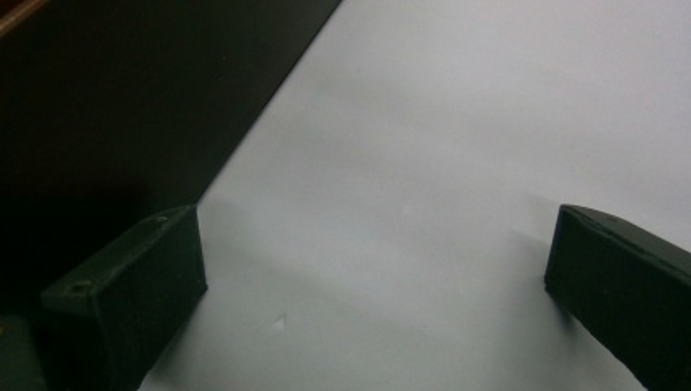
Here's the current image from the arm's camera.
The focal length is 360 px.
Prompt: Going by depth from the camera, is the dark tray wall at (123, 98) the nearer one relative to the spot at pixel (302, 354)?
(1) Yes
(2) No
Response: (1)

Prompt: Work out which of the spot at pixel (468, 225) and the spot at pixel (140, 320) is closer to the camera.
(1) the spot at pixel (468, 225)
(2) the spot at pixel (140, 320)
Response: (2)

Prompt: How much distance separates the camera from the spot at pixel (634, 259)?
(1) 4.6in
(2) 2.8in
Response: (2)

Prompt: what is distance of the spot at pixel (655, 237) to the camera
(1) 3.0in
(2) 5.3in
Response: (1)

